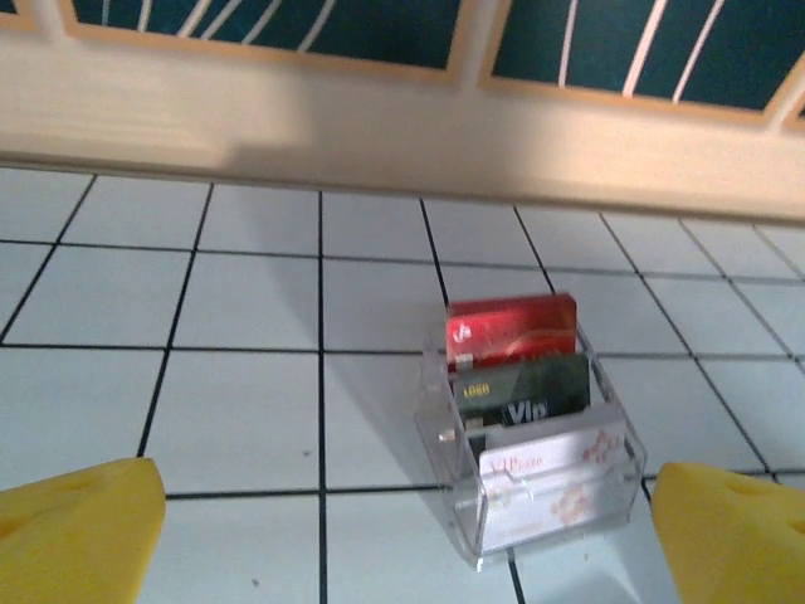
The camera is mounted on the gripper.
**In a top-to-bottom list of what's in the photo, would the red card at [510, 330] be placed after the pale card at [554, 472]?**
no

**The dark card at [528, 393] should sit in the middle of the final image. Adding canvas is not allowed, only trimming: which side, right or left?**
left

